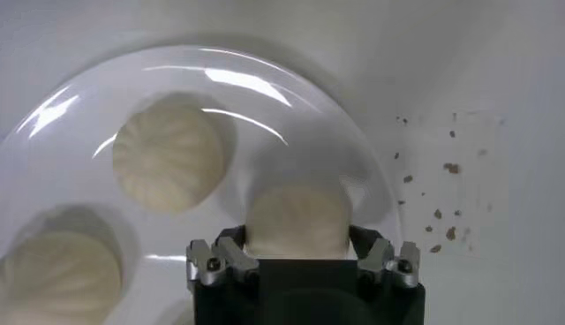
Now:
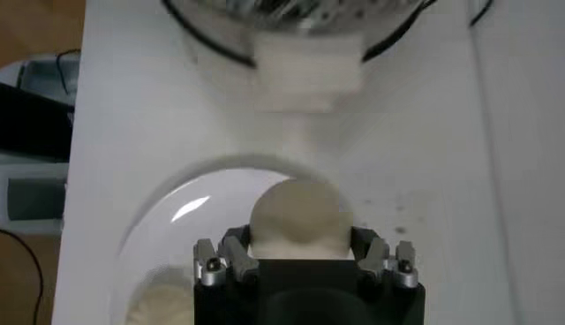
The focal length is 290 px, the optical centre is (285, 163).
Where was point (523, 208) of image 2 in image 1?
out of view
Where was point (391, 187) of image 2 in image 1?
[444, 101]
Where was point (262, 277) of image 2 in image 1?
on the gripper
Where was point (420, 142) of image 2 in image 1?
[499, 30]
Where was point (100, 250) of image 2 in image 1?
out of view
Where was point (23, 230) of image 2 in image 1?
out of view
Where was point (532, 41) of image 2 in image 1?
out of view
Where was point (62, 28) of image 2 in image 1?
out of view
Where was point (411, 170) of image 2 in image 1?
[480, 74]
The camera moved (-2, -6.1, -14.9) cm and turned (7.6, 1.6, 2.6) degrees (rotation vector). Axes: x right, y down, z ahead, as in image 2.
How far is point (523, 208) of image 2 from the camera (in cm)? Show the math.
In image 1: out of view, so can't triangulate
Depth ≈ 37.6 cm
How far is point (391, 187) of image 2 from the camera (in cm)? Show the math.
In image 1: (444, 101)
Lens distortion: small
Corrected for the turn = (444, 101) rotated by (-7.6, -1.6, -2.6) degrees = (429, 134)
Shift in y = 134 - 187 = -53 px
Pixels from centre = 134 - 163 = -29 px
Depth = (focal length * move down - pixels from centre * move ahead) / shift = (290 * (-6.1) - (-29) * (-14.9)) / (-53) = (-1769 - 432.1) / (-53) = -2201.1 / (-53) = 41.5 cm
